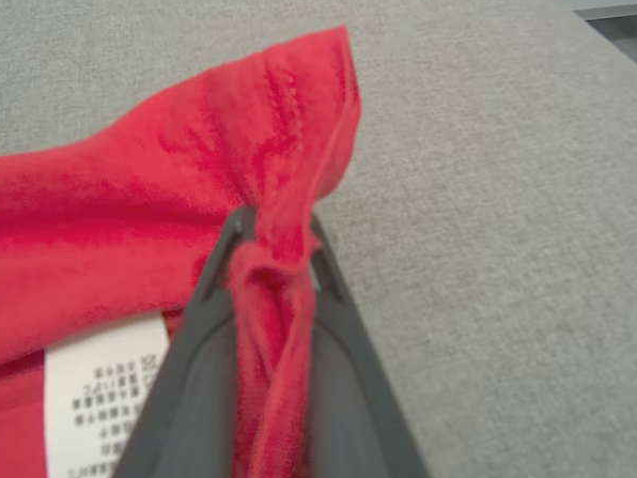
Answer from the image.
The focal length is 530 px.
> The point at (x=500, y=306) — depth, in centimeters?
15.8 cm
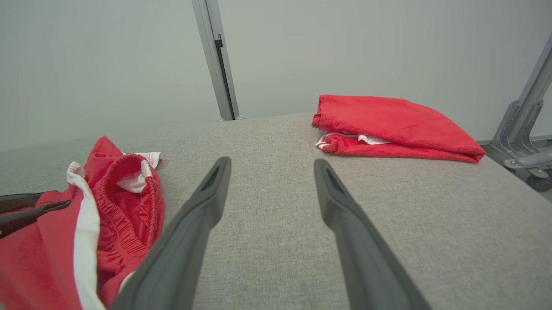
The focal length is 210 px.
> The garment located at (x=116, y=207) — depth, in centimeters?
19.9 cm
